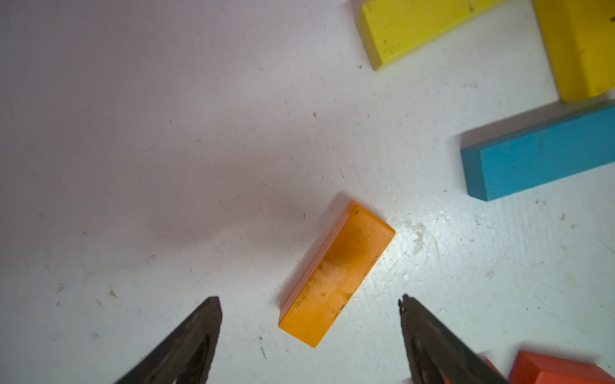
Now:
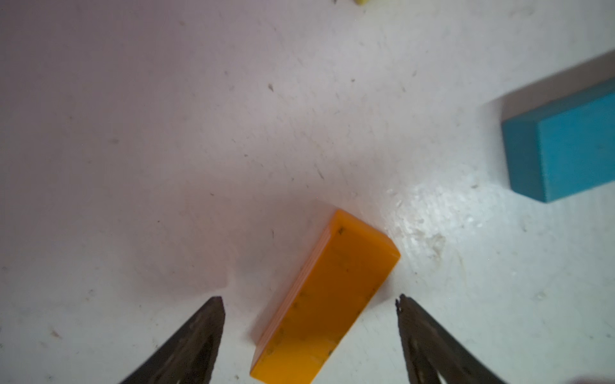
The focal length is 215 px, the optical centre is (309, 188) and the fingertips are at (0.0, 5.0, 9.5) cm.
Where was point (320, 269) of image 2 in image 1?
[340, 240]
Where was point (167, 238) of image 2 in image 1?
[223, 215]
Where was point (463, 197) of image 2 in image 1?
[437, 198]
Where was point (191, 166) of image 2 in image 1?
[251, 162]
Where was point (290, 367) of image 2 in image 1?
[309, 321]
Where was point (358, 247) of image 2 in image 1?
[367, 225]
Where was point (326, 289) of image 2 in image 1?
[342, 255]
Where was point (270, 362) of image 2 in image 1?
[296, 315]
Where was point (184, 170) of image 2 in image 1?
[246, 165]
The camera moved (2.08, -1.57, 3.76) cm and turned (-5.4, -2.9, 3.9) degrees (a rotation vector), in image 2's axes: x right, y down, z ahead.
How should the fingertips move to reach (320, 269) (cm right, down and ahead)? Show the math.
In image 1: (340, 240)
Lens distortion: small
With the camera's turn undone = (340, 240) rotated by (5.4, 2.9, -3.9) degrees = (353, 217)
Parallax in y = 217 - 269 = -52 px
Pixels from centre = 217 - 188 = 29 px
Depth = (focal length × move down - pixels from centre × move ahead) / parallax = (215 × (-1.57) - 29 × 3.76) / (-52) = (-337.55 - 109.04) / (-52) = -446.59 / (-52) = 8.6 cm
Right of the camera ≈ 0.5 cm
Down from the camera ≈ 3.0 cm
From the fingertips = (right, down, depth) - fingertips = (0.5, 3.0, 8.6) - (0.0, 5.0, 9.5) = (0.5, -2.0, -0.9) cm
Between the fingers? no
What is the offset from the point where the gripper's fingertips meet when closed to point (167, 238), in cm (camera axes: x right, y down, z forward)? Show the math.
In image 1: (223, 215)
Lens distortion: small
With the camera's turn undone = (223, 215) rotated by (5.4, 2.9, -3.9) degrees = (237, 200)
Parallax in x = 237 - 167 = 70 px
Pixels from centre = 237 - 309 = -72 px
Depth = (focal length × move right - pixels from centre × move ahead) / parallax = (215 × 2.08 - (-72) × 3.76) / 70 = (447.2 - (-270.72)) / 70 = 717.92 / 70 = 10.3 cm
Right of the camera ≈ -6.8 cm
Down from the camera ≈ 2.2 cm
From the fingertips = (right, down, depth) - fingertips = (-6.8, 2.2, 10.3) - (0.0, 5.0, 9.5) = (-6.8, -2.8, 0.8) cm
Between the fingers? no
